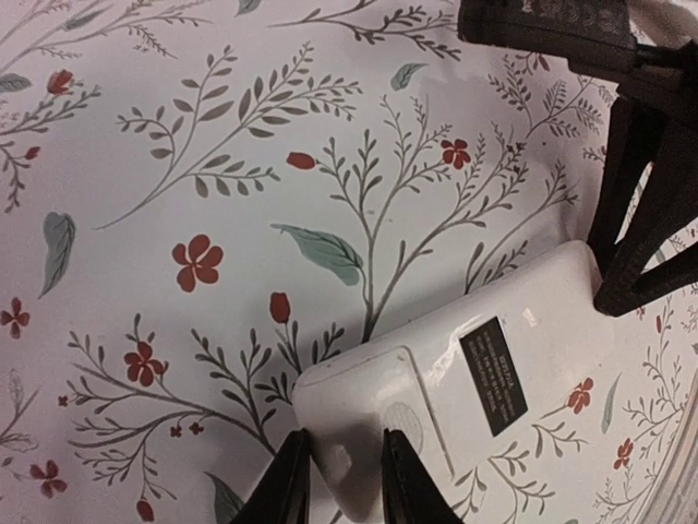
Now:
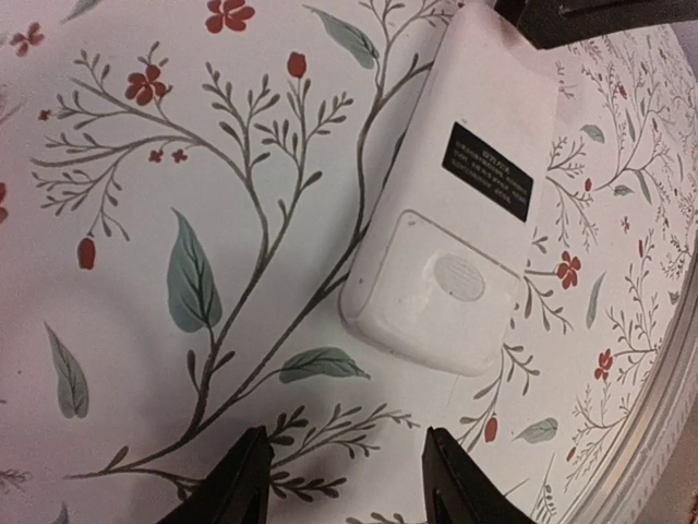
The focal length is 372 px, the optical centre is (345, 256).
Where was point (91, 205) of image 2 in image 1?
[135, 476]
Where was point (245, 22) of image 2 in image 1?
[216, 269]
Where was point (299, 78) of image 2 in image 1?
[285, 322]
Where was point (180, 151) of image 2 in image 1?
[195, 424]
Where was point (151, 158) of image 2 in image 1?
[172, 434]
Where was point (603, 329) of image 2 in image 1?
[623, 425]
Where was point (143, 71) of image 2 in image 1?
[135, 350]
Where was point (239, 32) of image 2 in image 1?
[213, 283]
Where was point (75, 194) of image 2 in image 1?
[119, 469]
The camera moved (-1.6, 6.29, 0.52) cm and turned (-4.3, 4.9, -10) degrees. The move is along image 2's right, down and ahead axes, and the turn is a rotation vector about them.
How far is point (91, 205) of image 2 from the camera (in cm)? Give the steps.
Match in image 1: (135, 476)
Lens distortion: too large to triangulate
Depth ≈ 8.2 cm
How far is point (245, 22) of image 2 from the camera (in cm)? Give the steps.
Match in image 1: (216, 269)
Lens distortion: too large to triangulate
Depth ≈ 10.0 cm
